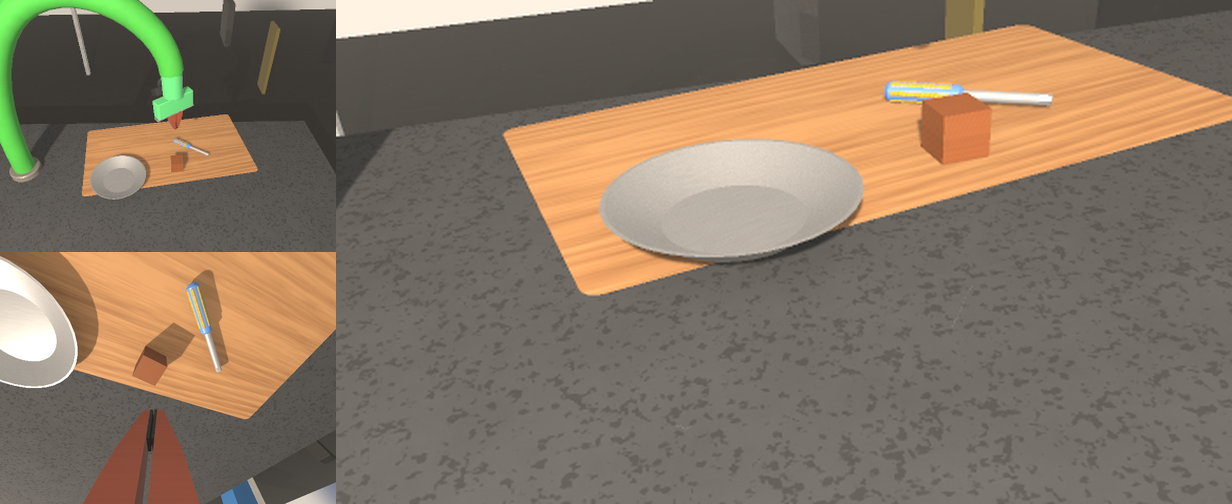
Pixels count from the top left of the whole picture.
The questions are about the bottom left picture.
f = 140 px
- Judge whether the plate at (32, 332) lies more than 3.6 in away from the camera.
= Yes.
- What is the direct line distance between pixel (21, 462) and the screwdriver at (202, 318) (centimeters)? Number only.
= 53.5
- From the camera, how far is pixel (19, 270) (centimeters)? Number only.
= 14.9
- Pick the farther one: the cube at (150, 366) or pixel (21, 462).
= pixel (21, 462)
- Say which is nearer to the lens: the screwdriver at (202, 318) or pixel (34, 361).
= screwdriver at (202, 318)
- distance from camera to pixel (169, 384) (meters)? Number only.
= 0.262
